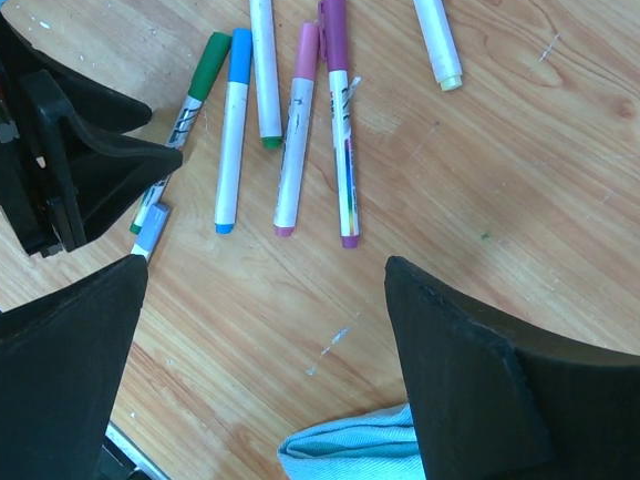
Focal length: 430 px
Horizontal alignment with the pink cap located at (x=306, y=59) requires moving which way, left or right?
right
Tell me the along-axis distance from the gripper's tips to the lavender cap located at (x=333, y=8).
15.2 cm
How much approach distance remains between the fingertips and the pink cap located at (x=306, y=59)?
13.9 cm
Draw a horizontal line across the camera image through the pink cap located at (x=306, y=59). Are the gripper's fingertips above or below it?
below
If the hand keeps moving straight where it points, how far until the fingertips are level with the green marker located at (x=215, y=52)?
15.5 cm
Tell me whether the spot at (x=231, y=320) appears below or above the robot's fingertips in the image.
below
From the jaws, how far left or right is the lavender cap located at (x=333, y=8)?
3.4 cm right
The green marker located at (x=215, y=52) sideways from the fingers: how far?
3.4 cm left
